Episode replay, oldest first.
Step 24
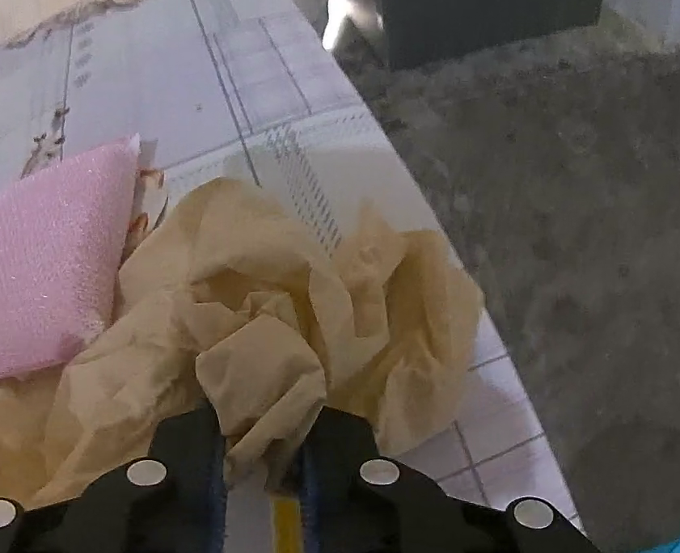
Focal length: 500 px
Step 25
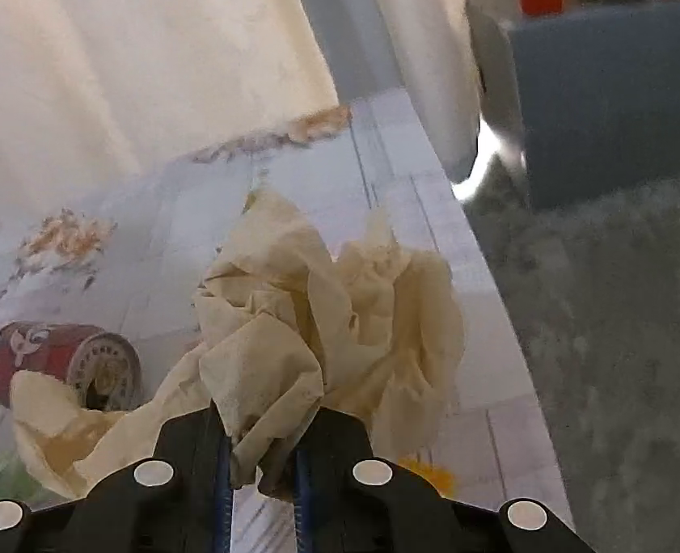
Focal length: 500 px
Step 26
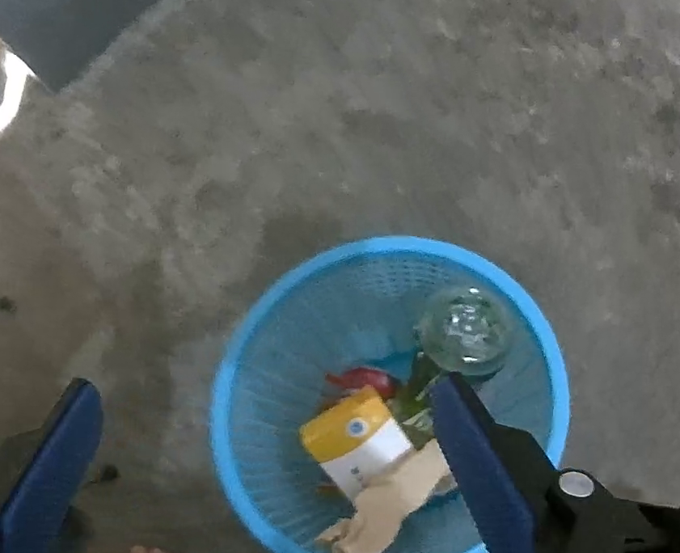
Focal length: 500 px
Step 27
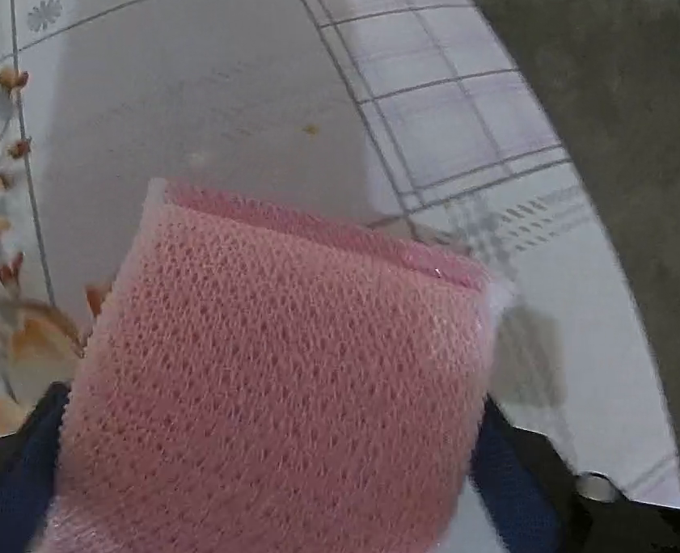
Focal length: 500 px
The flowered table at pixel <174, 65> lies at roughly 11.0 cm from the camera.
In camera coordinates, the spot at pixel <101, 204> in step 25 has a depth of 58.8 cm.
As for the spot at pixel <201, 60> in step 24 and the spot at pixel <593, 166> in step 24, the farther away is the spot at pixel <593, 166> in step 24.
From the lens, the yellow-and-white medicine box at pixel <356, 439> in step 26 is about 39.0 cm away.
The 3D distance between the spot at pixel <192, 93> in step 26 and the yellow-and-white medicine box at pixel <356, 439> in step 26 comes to 68.5 cm.
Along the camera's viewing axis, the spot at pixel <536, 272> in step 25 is 89.7 cm out.
